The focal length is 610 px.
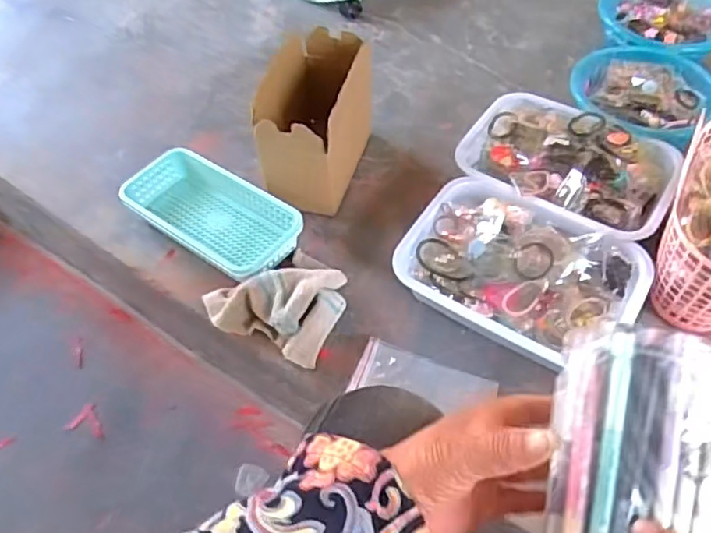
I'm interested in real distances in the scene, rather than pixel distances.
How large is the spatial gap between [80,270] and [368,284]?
1.655 ft

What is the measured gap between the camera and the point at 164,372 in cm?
95.7

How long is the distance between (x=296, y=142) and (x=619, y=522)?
582mm

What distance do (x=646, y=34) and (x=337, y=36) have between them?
1.817 ft

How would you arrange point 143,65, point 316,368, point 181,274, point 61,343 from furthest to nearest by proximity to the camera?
point 143,65, point 61,343, point 181,274, point 316,368

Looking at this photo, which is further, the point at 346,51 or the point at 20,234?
the point at 20,234

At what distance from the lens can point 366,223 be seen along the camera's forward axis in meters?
0.91

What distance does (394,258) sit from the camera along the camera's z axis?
783mm

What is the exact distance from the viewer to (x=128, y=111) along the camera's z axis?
42.79 inches

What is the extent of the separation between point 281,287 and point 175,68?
0.58 m

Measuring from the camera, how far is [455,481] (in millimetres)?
337

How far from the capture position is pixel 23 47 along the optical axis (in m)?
1.17

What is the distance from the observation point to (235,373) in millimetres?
914

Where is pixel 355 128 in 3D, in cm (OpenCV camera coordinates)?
(-0.1, -20.3, 90.7)

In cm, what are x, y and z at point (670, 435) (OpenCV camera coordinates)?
(16.9, 9.1, 32.8)

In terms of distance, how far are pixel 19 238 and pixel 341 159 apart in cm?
61.7

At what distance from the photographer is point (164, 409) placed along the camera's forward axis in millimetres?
930

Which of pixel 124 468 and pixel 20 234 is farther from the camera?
pixel 20 234

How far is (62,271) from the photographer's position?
1049 mm

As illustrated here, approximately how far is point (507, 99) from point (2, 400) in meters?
0.92

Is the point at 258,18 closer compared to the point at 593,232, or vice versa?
the point at 593,232

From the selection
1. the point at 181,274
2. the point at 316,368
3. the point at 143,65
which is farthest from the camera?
the point at 143,65

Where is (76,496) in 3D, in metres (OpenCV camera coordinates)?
(-0.405, 0.334, 0.889)
